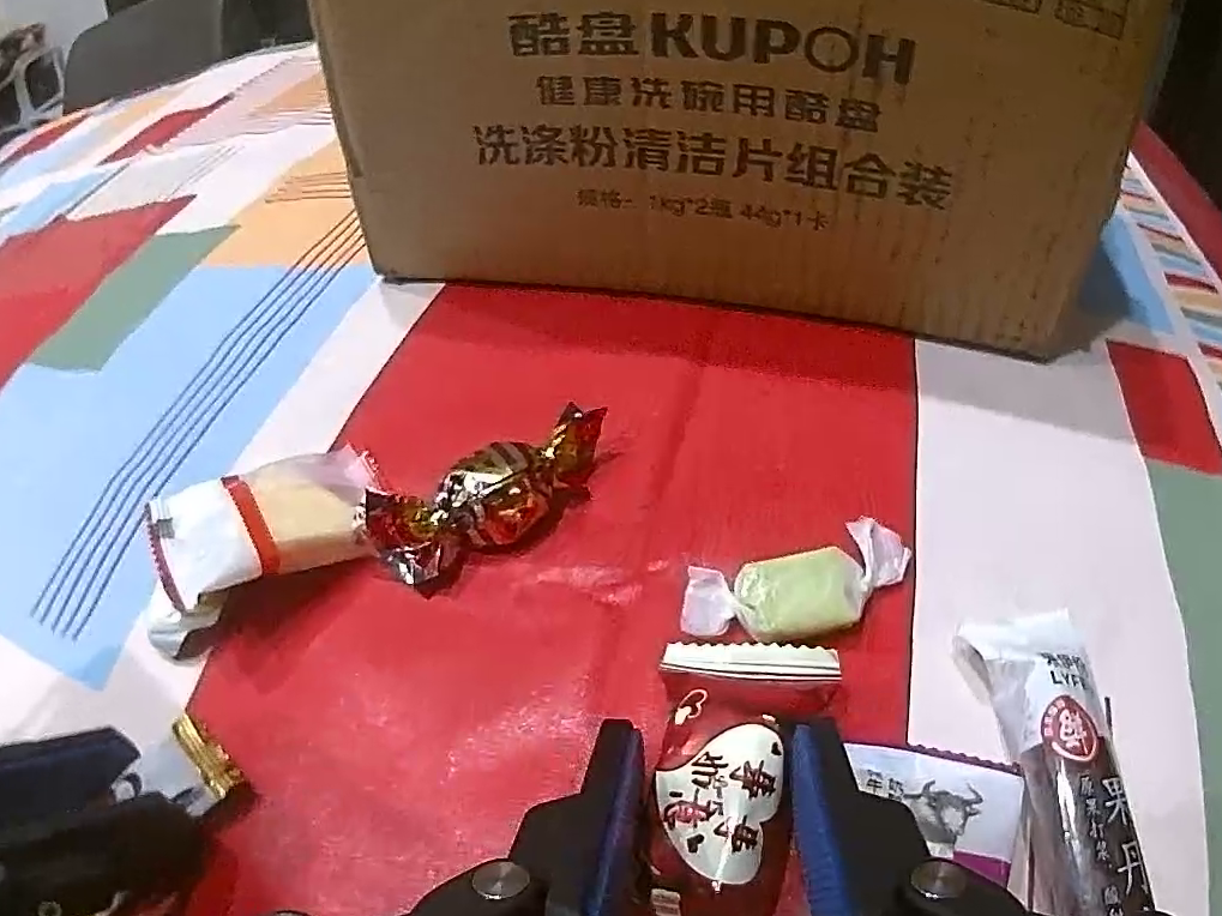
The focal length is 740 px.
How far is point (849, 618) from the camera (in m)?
0.149
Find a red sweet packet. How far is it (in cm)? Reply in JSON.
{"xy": [715, 843], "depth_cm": 11.0}
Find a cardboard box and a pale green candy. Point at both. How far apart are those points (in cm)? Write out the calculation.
Cardboard box: pixel (841, 68), depth ~ 15.3 cm
Pale green candy: pixel (801, 594), depth ~ 15.0 cm
Difference across the image ~ 12.7 cm
Depth difference = 15.3 - 15.0 = 0.3 cm
Straight-line distance = sqrt(difference across the image**2 + depth difference**2) = sqrt(12.7**2 + 0.3**2) = 12.7 cm
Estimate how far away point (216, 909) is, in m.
0.110
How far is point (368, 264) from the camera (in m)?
0.244
